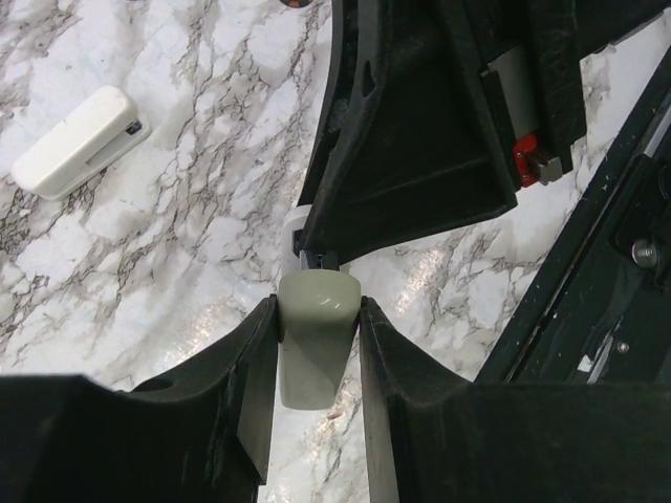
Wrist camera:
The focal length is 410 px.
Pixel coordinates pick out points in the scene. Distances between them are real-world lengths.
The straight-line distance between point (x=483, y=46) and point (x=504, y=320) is 330 millimeters.
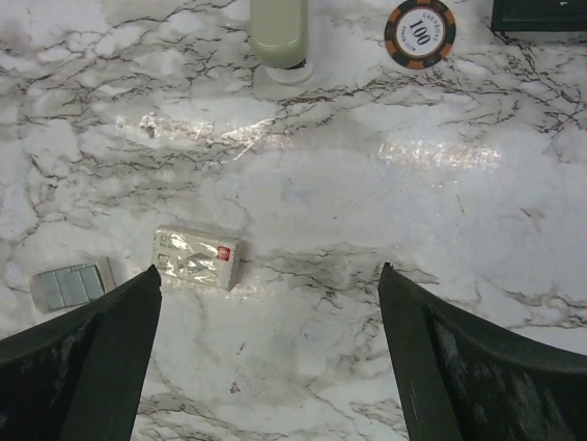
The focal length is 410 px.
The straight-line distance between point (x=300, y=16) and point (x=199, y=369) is 230 millimeters.
